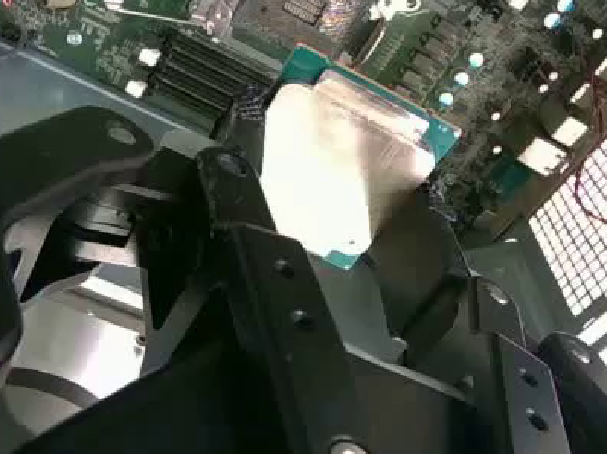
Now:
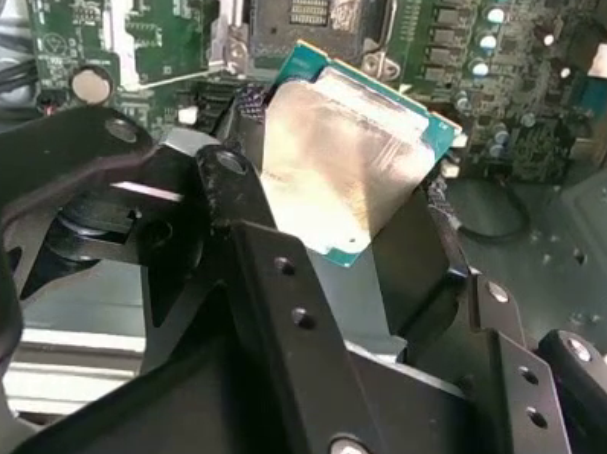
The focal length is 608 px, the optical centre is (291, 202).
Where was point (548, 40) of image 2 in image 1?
[495, 116]
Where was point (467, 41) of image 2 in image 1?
[428, 91]
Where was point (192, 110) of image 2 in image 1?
[154, 53]
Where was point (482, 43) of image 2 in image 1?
[441, 97]
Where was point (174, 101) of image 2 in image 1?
[138, 36]
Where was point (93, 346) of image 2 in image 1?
out of view
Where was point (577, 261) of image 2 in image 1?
hidden
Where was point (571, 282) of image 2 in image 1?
hidden
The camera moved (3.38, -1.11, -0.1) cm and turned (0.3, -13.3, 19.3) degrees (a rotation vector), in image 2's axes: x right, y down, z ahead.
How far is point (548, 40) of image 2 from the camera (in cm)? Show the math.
Same point in image 1: (495, 116)
Lens distortion: small
Corrected for the turn = (495, 116) rotated by (-0.3, 13.3, -19.3) degrees = (619, 16)
Parallax in x = 619 - 548 = 71 px
Pixels from centre = 619 - 291 = 328 px
Depth = (focal length × move right - pixels from centre × move ahead) / parallax = (608 × 3.38 - 328 × (-0.1)) / 71 = (2055.04 - (-32.8)) / 71 = 2087.84 / 71 = 29.4 cm
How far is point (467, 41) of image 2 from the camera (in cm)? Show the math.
Same point in image 1: (428, 91)
Lens distortion: small
Corrected for the turn = (428, 91) rotated by (-0.3, 13.3, -19.3) degrees = (535, 19)
Parallax in x = 535 - 467 = 68 px
Pixels from centre = 535 - 291 = 244 px
Depth = (focal length × move right - pixels from centre × move ahead) / parallax = (608 × 3.38 - 244 × (-0.1)) / 68 = (2055.04 - (-24.4)) / 68 = 2079.44 / 68 = 30.6 cm
